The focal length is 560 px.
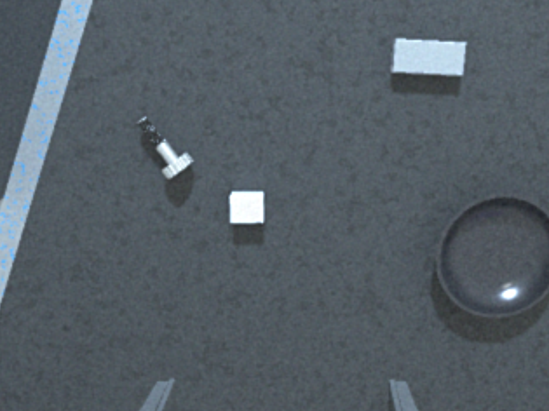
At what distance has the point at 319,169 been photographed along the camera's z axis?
1.472ft

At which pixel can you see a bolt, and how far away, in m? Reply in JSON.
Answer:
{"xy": [164, 150], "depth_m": 0.431}

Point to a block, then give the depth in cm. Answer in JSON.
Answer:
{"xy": [246, 208], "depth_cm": 43.9}

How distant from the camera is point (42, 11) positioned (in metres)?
1.140

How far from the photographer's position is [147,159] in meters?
0.450

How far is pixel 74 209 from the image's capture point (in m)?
0.462

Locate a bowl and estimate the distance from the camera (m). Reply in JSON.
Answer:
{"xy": [499, 255], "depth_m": 0.458}

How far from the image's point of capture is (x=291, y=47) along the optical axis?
0.426m

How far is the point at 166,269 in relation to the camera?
0.472 meters

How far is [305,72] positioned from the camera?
0.430 m

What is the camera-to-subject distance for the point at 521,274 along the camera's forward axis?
459mm
